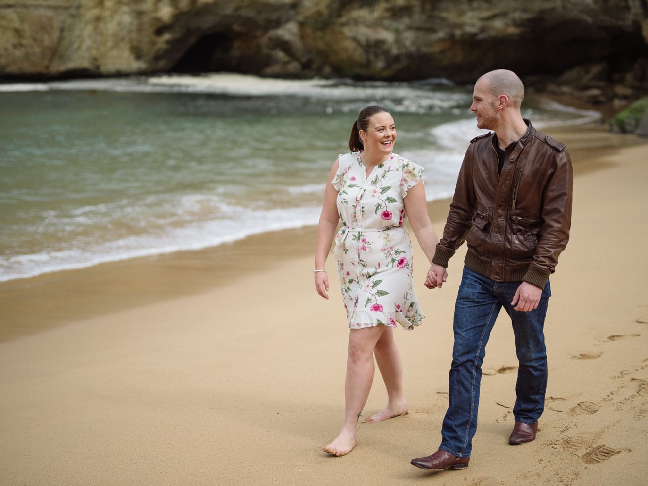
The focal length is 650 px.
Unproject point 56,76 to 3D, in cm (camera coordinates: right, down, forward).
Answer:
(-1141, -710, 2808)

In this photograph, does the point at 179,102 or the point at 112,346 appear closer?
the point at 112,346

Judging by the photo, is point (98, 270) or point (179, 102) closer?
point (98, 270)

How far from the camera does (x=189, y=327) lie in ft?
15.1

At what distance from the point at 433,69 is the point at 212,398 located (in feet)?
96.1

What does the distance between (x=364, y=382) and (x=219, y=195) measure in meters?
6.71

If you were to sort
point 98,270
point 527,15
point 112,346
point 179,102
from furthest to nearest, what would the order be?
1. point 527,15
2. point 179,102
3. point 98,270
4. point 112,346

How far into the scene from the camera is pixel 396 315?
288cm

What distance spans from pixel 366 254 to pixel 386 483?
3.13 ft

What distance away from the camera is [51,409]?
344 cm

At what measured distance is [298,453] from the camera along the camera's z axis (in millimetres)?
2893

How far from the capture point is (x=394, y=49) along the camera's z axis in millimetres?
29593

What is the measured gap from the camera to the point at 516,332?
8.79 feet

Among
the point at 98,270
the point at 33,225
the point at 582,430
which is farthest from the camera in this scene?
the point at 33,225

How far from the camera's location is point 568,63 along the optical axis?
2892 centimetres

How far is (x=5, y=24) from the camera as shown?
84.2 ft

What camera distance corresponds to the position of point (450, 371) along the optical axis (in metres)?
2.60

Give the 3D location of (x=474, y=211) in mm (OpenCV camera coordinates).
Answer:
(639, -131, 2760)

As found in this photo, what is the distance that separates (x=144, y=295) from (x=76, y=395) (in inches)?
76.9

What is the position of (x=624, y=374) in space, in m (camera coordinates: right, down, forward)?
(1.50, 0.65, 3.24)

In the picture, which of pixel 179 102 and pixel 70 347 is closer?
pixel 70 347

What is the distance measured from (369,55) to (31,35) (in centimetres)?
1432

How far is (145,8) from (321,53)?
8250 mm
